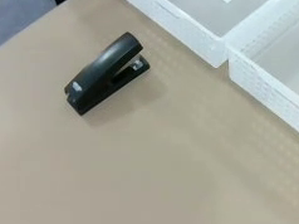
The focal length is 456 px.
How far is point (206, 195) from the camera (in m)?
0.534
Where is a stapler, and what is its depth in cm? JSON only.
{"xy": [107, 72], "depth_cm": 56.2}
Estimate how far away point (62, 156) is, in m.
0.547
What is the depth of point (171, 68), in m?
0.626
